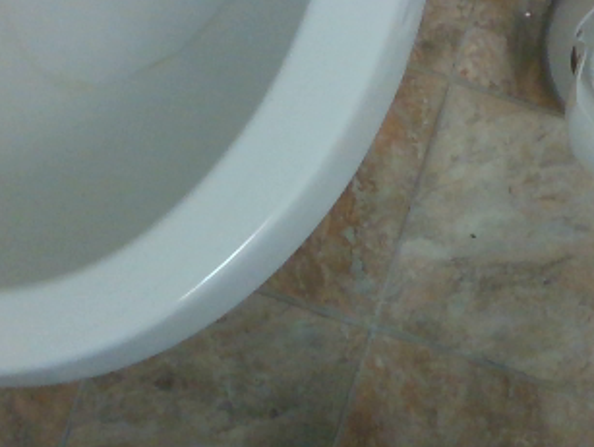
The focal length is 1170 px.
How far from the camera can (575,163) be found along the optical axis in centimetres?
87.4

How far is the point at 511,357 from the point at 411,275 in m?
0.095

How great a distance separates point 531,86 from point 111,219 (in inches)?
16.37

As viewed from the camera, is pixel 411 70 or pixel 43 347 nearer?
pixel 43 347

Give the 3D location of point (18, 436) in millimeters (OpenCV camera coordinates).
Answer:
(-209, 160, 892)

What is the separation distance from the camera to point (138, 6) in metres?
0.707

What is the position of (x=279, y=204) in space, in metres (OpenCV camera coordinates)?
(-0.007, -0.008, 0.495)

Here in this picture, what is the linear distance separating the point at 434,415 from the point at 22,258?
1.367 ft

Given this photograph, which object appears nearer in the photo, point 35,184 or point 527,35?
point 35,184

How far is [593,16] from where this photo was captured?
79.0cm

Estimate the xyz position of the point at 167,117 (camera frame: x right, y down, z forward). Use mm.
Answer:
(-70, -58, 634)

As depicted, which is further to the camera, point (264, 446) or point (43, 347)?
point (264, 446)

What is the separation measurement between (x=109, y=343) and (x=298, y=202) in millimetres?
100

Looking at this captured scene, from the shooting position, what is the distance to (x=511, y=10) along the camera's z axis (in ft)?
2.878

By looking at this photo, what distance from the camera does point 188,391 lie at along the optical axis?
2.906ft

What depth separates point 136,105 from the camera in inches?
25.65

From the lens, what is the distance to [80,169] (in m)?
0.618

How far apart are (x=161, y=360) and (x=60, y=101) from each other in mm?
287

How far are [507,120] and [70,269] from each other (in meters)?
0.442

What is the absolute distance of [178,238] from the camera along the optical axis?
0.503 meters

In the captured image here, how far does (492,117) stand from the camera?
878mm
